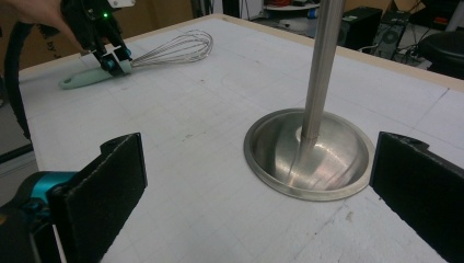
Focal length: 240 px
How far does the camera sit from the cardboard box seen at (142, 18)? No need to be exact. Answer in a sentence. The camera is separated from the cardboard box seen at (142, 18) by 180 cm.
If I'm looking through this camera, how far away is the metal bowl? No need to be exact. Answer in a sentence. From the lens, the metal bowl is about 24 cm away.
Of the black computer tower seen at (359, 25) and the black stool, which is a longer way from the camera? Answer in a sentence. For the black computer tower seen at (359, 25) versus the black stool, the deeper object is the black computer tower.
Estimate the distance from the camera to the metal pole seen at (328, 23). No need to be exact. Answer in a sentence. The metal pole seen at (328, 23) has a depth from the camera of 18 cm.
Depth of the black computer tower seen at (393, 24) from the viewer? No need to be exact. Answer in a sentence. The camera sees the black computer tower seen at (393, 24) at a depth of 146 cm.
